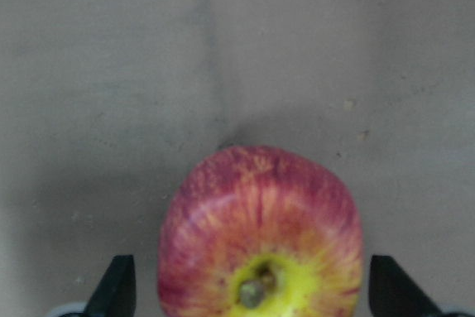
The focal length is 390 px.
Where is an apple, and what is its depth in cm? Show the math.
Position in the image: (261, 244)
Opposite edges: (160, 242), (362, 242)
Size in the image = 362 − 160 = 202 px
Physical size ≈ 5.5 cm
Distance from the camera = focal length × physical size ÷ size in the image = 390 × 5.5 ÷ 202 = 10.6 cm
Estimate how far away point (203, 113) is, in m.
0.152
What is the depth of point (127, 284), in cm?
12.8
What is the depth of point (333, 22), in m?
0.143
